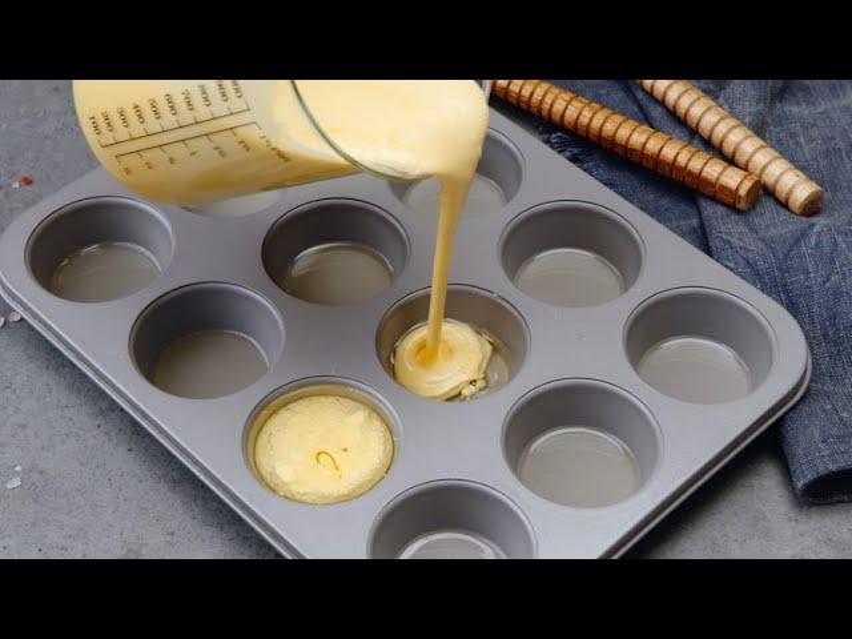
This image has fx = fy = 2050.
Judging from the image, the empty muffin cup at x=451, y=525 is about 2.7 inches long.
The camera's distance to the glass measuring jug comes out to 35.2 inches.
The range from the camera to the empty muffin cup at x=451, y=525 is 36.7 inches.
